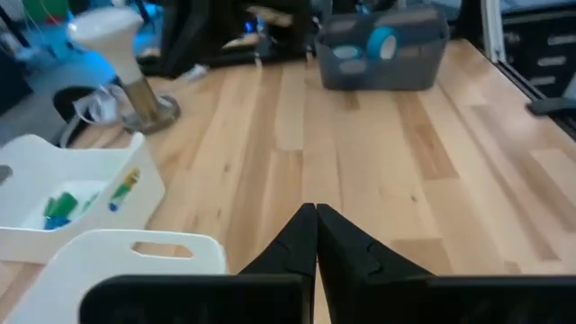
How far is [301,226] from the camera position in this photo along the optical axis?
0.274 feet

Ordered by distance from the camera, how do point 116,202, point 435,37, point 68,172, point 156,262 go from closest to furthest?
point 156,262 < point 116,202 < point 68,172 < point 435,37

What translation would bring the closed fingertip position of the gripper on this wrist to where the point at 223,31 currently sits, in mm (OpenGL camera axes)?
(-69, 138, -148)

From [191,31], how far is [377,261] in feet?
0.798

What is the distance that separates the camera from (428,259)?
259mm

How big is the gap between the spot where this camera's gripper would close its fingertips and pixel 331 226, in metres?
0.025

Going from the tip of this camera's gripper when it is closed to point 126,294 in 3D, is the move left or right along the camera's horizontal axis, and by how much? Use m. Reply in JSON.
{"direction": "left", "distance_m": 0.030}

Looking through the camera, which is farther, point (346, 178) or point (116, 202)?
point (346, 178)

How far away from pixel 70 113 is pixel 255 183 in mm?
472

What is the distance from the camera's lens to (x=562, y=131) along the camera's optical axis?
35.0 cm

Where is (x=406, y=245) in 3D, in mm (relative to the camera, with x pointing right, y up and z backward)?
(109, -75, -273)

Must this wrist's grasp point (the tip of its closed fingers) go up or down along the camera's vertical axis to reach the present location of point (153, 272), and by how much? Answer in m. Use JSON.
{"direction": "down", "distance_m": 0.076}

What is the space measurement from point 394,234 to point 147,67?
60.6cm

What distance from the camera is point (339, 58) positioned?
45.3 centimetres

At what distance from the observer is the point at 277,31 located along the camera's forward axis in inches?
10.77

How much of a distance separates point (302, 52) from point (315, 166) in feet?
1.078

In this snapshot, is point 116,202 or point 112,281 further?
point 116,202

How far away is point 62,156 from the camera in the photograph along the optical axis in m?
0.383

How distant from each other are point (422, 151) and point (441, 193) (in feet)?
0.223

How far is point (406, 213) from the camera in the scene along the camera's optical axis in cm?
29.8

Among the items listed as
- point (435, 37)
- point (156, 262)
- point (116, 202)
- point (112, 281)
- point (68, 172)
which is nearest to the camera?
point (112, 281)

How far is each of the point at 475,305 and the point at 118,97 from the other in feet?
2.105

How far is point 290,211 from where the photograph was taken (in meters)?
0.322

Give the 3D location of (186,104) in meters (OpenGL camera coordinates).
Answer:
(-0.190, 0.111, -0.536)

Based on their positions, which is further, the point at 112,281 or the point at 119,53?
the point at 119,53

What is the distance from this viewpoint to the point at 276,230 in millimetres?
306

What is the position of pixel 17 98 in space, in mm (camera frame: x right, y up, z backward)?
(-2638, 645, -2795)
